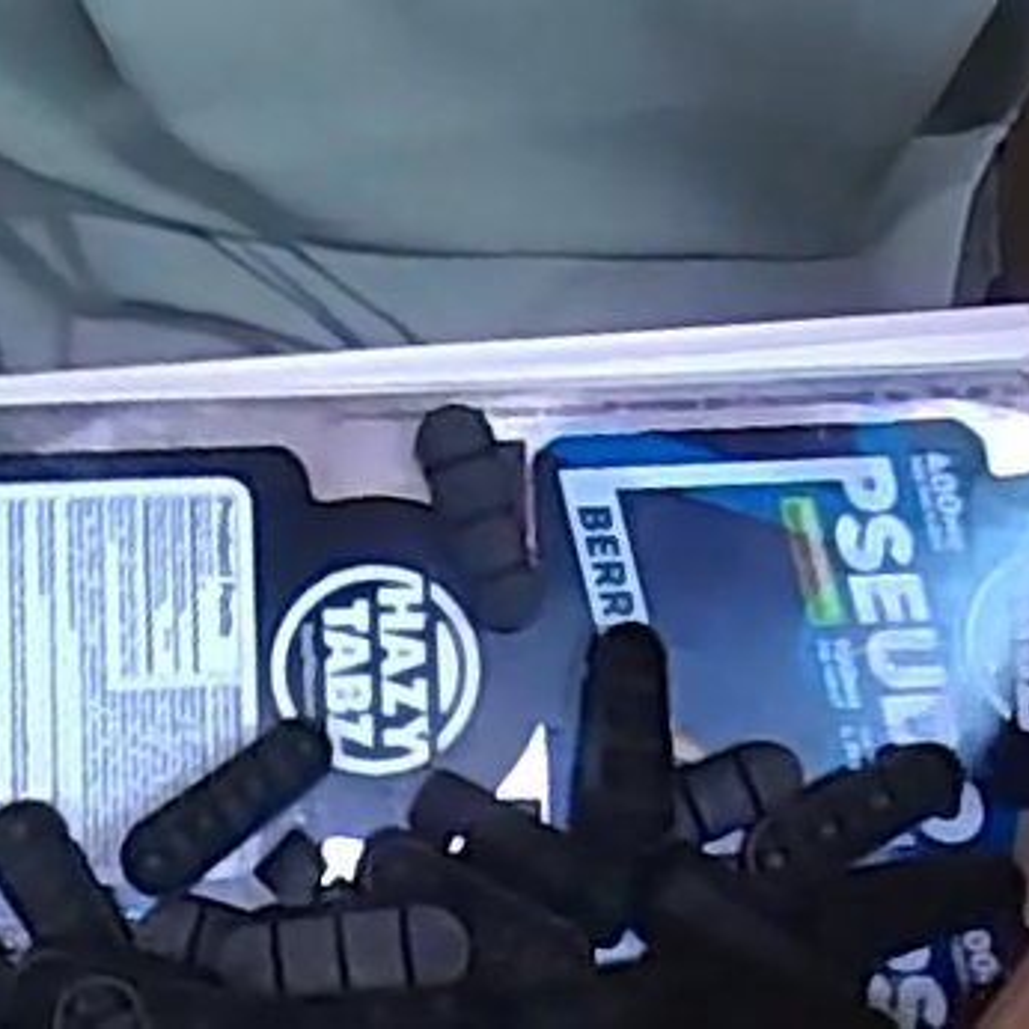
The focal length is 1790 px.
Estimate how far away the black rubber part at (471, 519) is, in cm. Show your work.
Opposite edges: (456, 405), (518, 630)
Physical span ≈ 4.9 cm
Apparent span = sqrt((518 - 456)^2 + (630 - 405)^2) = 233 px
Depth = focal length * physical span / apparent span = 1790 * 4.9 / 233 = 37.6 cm
